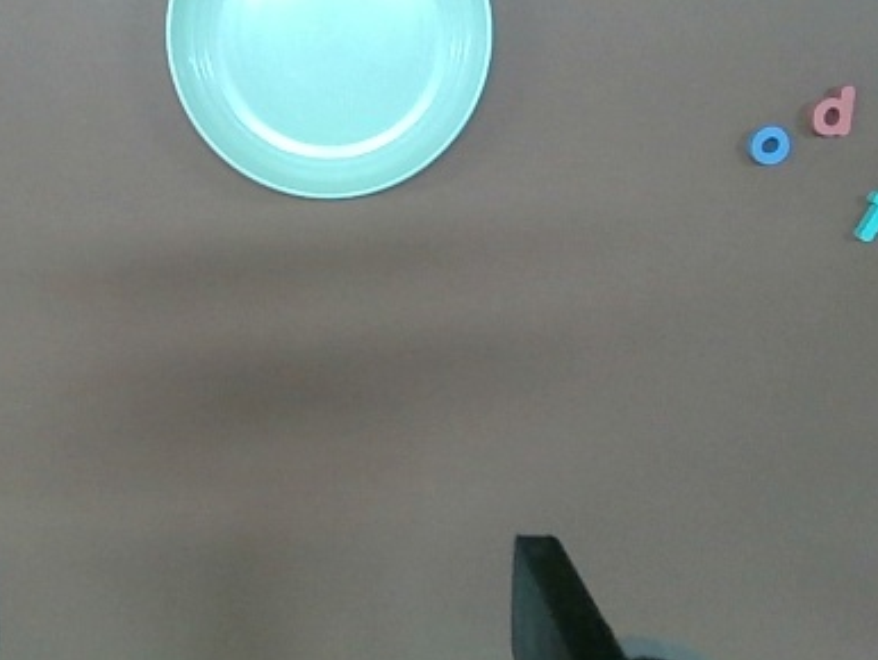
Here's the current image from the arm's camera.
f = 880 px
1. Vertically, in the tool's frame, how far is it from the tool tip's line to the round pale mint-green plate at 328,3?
A correction of 0.165 metres up.
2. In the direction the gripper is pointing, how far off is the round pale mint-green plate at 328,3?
0.402 metres ahead.
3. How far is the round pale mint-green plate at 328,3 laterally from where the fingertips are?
Roughly 0.020 metres to the right.
